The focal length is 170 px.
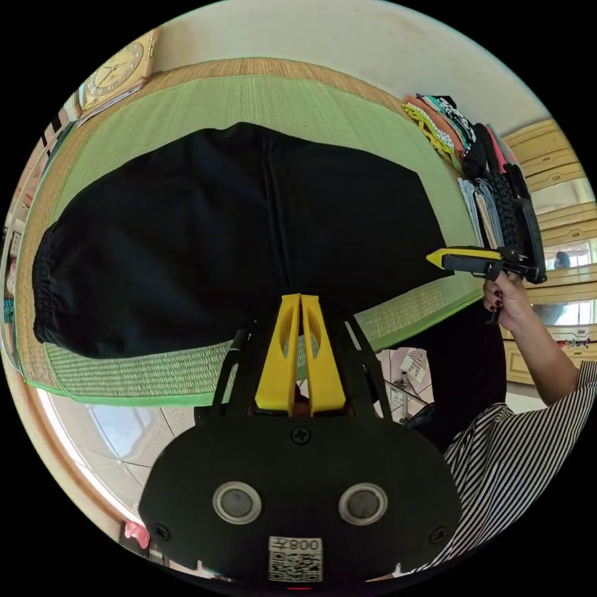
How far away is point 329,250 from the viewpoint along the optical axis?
20.2 cm

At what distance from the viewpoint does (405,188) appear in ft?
0.833

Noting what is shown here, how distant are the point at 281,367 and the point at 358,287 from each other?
16.8cm

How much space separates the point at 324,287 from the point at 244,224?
115 mm

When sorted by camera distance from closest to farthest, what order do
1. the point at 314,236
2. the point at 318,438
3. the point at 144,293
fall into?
the point at 318,438
the point at 144,293
the point at 314,236

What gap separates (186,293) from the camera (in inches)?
5.89

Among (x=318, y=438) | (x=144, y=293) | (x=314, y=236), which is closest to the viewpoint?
(x=318, y=438)

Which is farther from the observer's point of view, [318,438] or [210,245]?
[210,245]

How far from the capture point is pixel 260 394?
6.4 centimetres

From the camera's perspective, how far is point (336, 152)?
0.212m

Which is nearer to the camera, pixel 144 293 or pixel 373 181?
pixel 144 293

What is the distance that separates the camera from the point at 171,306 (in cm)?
14.7

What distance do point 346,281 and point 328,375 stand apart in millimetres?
155

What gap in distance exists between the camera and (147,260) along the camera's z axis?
0.134 meters

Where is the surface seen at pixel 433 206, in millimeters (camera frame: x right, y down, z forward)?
(329, -243, 319)

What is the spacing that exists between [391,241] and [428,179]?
34.3cm

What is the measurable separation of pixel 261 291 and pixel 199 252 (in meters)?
0.080

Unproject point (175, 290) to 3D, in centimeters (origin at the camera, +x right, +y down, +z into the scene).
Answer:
(-12.5, -1.4, 14.5)

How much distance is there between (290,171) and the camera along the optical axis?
0.635 feet

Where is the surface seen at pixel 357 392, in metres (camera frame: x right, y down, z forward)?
(0.023, 0.036, 0.065)

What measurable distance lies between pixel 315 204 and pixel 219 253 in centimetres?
13.2

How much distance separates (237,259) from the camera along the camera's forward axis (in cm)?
17.4
